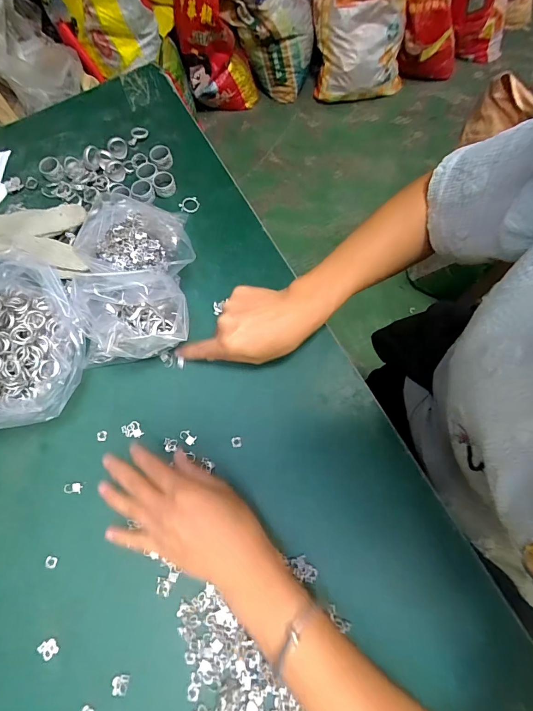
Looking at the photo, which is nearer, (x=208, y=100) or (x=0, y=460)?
(x=0, y=460)

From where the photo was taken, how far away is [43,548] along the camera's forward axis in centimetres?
33.9

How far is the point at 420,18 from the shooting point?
1.282 meters

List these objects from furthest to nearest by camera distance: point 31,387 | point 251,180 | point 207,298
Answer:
point 251,180, point 207,298, point 31,387

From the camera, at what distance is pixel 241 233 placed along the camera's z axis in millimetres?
438

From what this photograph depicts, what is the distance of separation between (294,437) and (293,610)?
0.144 metres

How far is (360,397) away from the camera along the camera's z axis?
1.263 ft

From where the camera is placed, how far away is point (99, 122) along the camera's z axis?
0.485m

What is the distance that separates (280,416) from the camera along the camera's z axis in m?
0.380

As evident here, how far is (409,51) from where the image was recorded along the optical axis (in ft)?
4.452

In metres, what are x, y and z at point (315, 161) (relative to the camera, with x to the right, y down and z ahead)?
(0.182, -0.759, 1.379)

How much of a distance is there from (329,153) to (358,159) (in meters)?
0.114

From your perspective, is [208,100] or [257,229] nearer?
[257,229]

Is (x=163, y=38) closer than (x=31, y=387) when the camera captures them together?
No

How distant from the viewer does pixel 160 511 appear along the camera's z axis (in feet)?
0.951

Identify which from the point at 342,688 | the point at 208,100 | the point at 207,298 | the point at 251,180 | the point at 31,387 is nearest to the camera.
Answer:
the point at 342,688

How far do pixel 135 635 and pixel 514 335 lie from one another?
0.380 m

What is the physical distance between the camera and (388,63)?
4.481 feet

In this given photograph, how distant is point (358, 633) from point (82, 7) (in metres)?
1.553

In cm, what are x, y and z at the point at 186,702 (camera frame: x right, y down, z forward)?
(-6.8, 28.1, 31.4)

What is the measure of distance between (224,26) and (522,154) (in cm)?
145.2

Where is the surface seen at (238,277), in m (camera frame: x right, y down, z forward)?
(-0.037, -0.096, 0.428)

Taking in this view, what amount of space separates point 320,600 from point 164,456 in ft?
0.607
